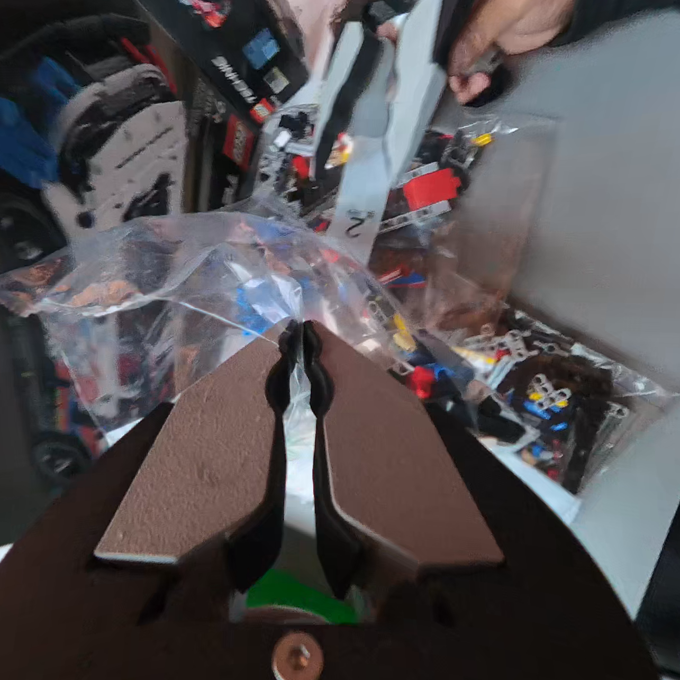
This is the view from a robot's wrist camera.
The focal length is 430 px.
closer one (the large black Lego box @ (14, 130), the surface at (321, 133)): large black Lego box @ (14, 130)
d(the grey table @ (646, 196), the surface at (252, 149)) (cm): 33.9
viewer distance to the grey table @ (646, 196) (cm): 33.3
the surface at (627, 410) / the large black Lego box @ (14, 130) distance (cm): 42.9
sensor-to-surface at (518, 70) distance (cm): 37.6
camera proximity the surface at (516, 83) vs the surface at (252, 149): surface at (516, 83)
